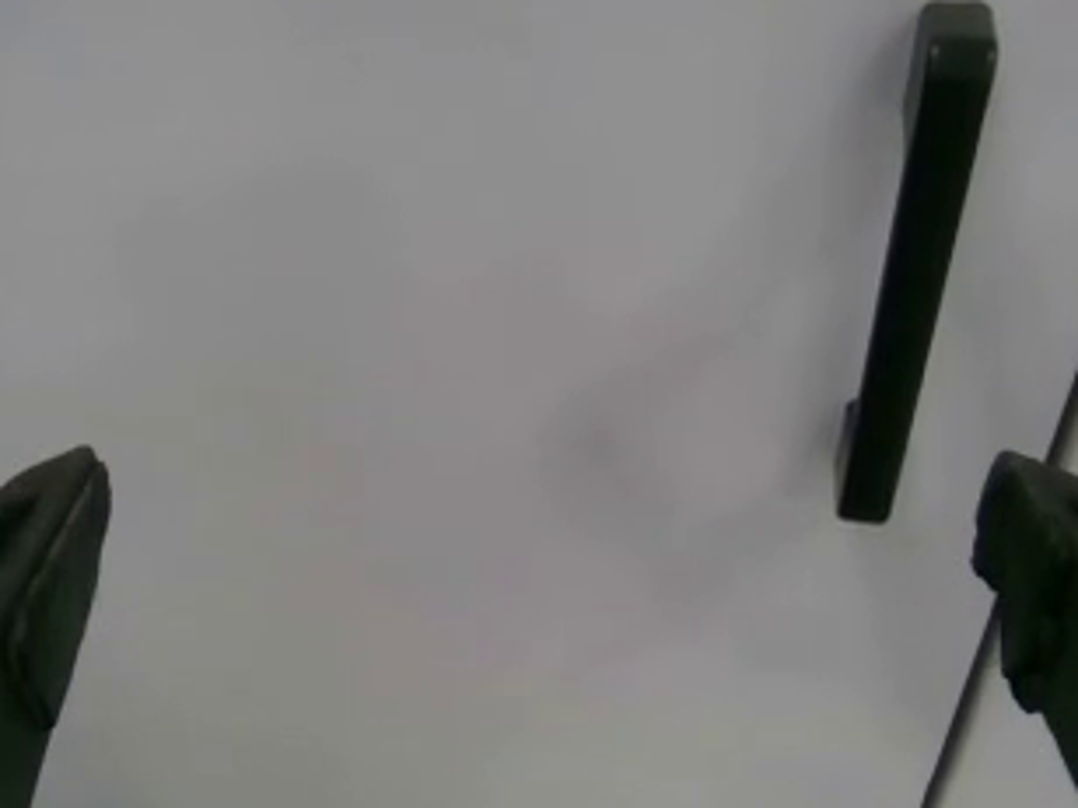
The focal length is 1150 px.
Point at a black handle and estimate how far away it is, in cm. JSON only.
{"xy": [953, 43], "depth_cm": 19.5}
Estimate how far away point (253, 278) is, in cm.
28.1
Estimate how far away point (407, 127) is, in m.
0.246
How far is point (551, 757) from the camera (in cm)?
36.0
